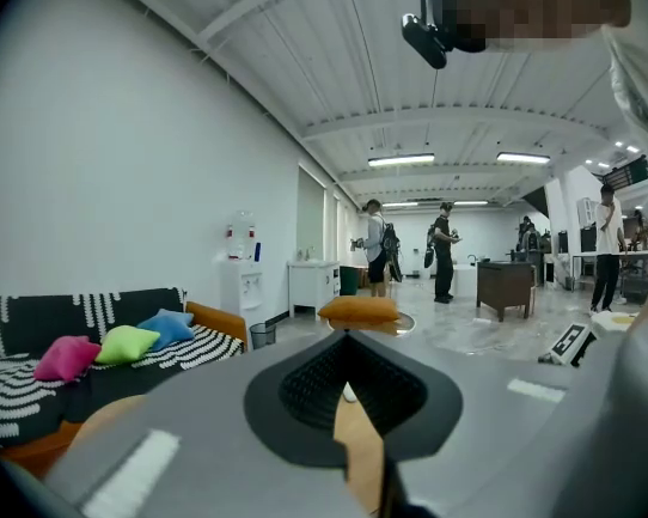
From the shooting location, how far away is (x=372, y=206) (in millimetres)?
2588

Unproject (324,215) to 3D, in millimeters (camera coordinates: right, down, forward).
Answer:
(4, -1012, 4169)

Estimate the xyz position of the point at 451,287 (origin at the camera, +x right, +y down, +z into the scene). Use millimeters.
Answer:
(2675, 663, 3282)

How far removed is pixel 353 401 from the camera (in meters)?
0.48

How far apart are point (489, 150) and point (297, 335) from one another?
4561mm

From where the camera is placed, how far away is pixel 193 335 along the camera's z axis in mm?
938

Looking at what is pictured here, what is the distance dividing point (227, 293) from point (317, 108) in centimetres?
252.7

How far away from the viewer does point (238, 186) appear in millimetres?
1735

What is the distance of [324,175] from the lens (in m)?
3.88

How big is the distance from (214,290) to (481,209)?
5957 mm

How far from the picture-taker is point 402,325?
1.05 m

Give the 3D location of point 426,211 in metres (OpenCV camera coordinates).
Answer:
(2.866, -1.327, 4.471)

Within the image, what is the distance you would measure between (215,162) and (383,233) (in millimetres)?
2220

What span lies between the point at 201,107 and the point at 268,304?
7.256ft

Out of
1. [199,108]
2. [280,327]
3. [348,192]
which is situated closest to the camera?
[199,108]

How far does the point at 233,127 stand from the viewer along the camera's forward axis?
5.089 ft

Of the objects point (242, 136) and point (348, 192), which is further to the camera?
point (348, 192)

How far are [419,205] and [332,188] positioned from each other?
98.74 inches

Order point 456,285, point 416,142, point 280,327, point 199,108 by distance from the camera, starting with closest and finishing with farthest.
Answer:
point 199,108 < point 280,327 < point 416,142 < point 456,285

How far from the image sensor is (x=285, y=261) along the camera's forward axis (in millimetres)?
2536

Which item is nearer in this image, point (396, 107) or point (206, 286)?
point (206, 286)

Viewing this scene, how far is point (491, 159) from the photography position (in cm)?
253.6

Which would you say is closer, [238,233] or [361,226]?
[238,233]
